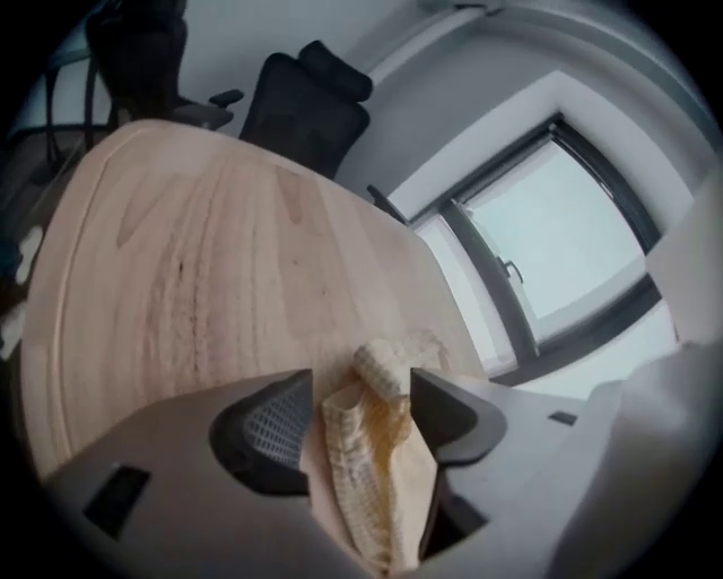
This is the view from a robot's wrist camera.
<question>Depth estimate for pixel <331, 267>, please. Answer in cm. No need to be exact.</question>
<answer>around 18 centimetres</answer>
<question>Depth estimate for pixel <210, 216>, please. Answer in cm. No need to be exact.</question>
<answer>around 10 centimetres</answer>
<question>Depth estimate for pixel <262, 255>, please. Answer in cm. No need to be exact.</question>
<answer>around 13 centimetres</answer>
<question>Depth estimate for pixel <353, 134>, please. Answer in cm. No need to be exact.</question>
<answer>around 62 centimetres</answer>
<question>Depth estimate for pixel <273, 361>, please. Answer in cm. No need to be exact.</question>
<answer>around 10 centimetres</answer>
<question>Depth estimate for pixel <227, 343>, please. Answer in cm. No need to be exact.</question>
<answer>around 8 centimetres</answer>
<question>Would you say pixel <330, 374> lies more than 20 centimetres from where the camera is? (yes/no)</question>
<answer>no</answer>
